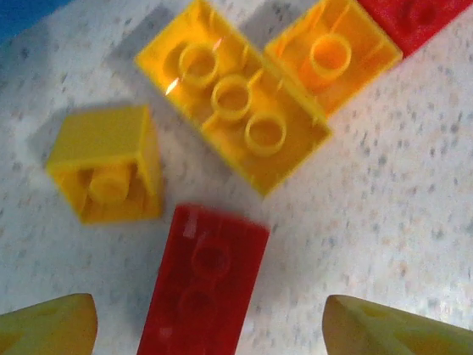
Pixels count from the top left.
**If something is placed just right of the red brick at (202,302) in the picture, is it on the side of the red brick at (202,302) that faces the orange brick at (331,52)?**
yes

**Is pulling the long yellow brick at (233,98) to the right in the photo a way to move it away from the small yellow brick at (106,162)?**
yes

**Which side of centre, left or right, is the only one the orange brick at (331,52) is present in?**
right

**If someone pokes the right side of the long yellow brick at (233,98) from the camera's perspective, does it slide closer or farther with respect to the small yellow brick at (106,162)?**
closer

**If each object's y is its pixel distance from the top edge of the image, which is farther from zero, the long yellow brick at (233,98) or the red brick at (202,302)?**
the red brick

